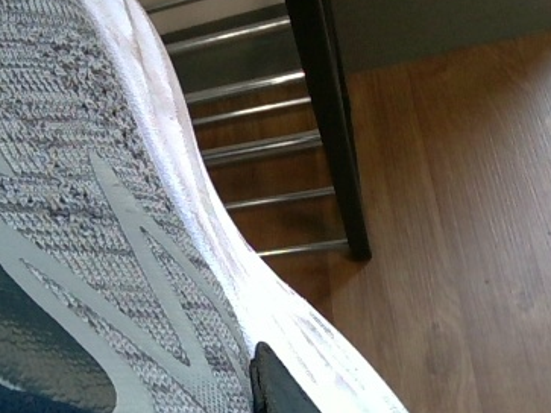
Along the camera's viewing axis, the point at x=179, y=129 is 5.5 inches out.
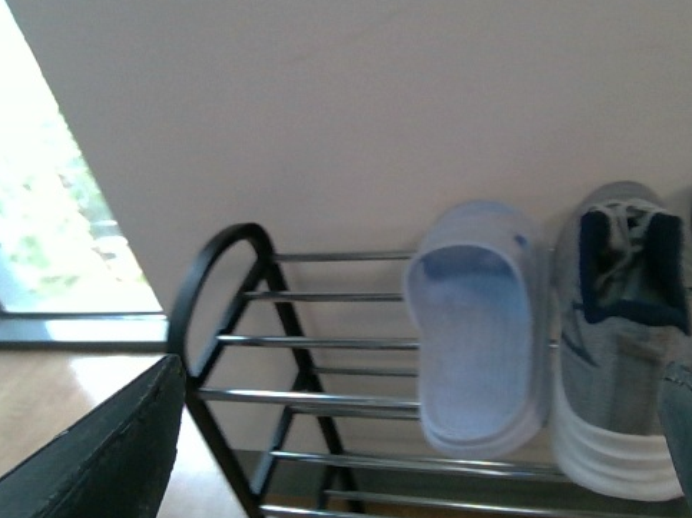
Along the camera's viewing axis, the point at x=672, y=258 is 11.7 inches out.
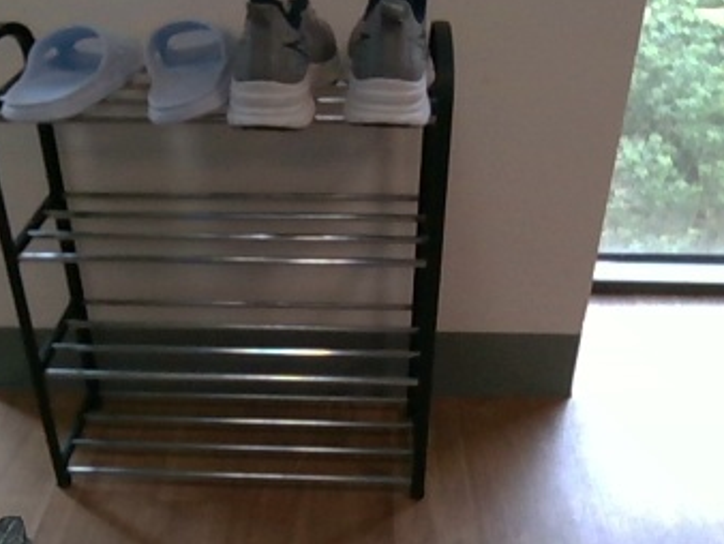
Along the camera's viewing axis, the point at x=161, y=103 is 32.6 inches out.
